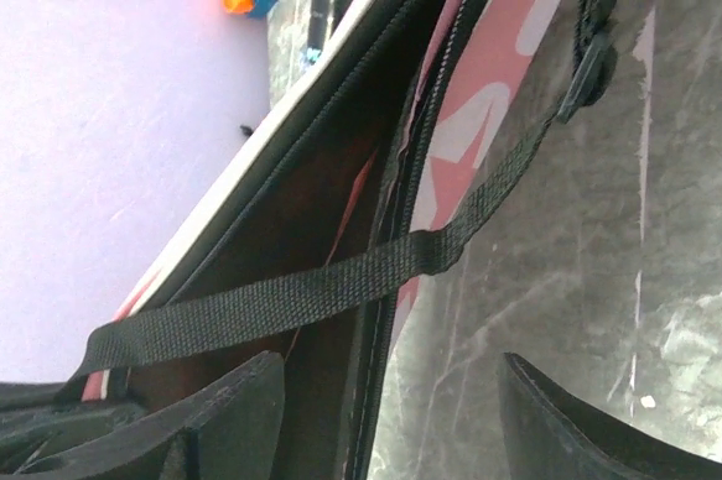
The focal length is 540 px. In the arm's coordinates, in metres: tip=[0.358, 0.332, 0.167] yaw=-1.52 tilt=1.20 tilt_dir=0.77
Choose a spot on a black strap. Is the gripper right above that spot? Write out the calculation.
Black strap: at (273, 306)
Where the gripper would land: (705, 321)
Gap right in the picture ≈ -0.044 m
Gap up in the picture ≈ 0.012 m
Picture right, in the arm's axes = (cos(yaw), sin(yaw)) = (cos(-1.52), sin(-1.52)) = (0.051, -0.999)
Picture up, in the arm's axes = (-sin(yaw), cos(yaw)) = (0.999, 0.051)
Move = gap right * picture right + gap up * picture up = -0.044 * (0.051, -0.999) + 0.012 * (0.999, 0.051) = (0.010, 0.045) m
Goal = tip + move = (0.358, 0.332) + (0.010, 0.045) = (0.368, 0.377) m
Distance to move = sqrt(0.010^2 + 0.045^2) = 0.046 m
Lined up (within 0.02 m)? 0.046 >= 0.02, so no
